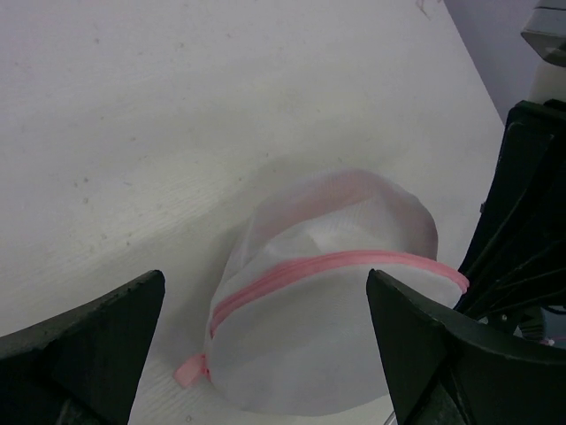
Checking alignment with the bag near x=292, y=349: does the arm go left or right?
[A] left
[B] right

[B] right

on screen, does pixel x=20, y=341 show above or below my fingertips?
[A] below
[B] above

[A] below

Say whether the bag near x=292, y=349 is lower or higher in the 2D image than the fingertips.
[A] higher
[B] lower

[B] lower

